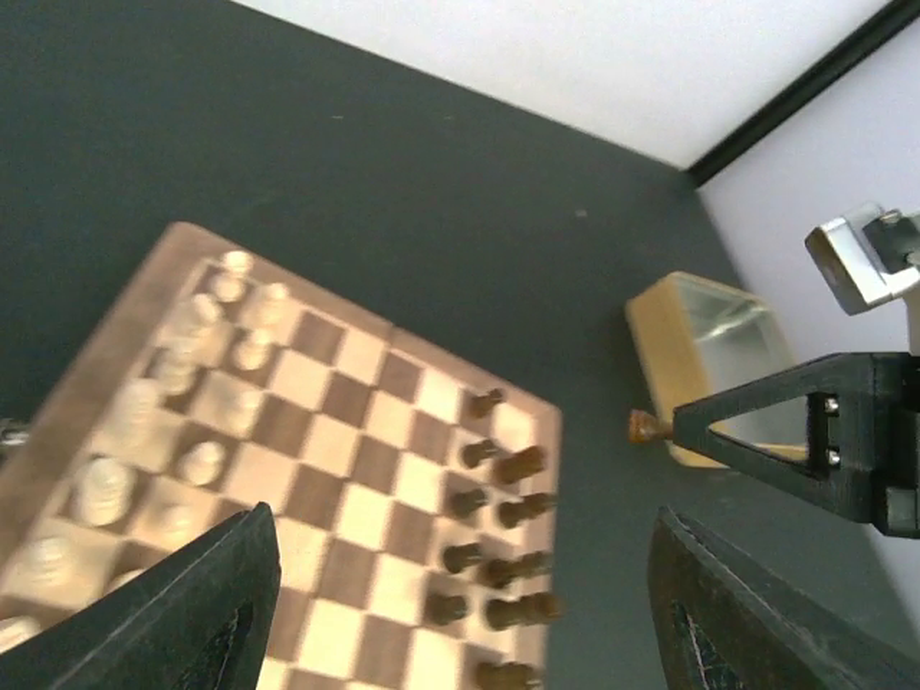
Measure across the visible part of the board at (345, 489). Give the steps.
True size ≈ 28.8 cm
Edge pixels: (41, 407), (550, 545)
Size in the image = √((550 − 41)² + (545 − 407)²) = 527 px
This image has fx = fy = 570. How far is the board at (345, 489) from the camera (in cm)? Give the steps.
Depth = focal length × true size ÷ size in the image = 570 × 28.8 ÷ 527 = 31.1 cm
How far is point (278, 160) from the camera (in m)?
0.421
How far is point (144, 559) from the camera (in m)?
0.243
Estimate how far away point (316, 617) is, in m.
0.269
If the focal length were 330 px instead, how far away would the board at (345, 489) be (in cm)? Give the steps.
Depth = focal length × true size ÷ size in the image = 330 × 28.8 ÷ 527 = 18.0 cm
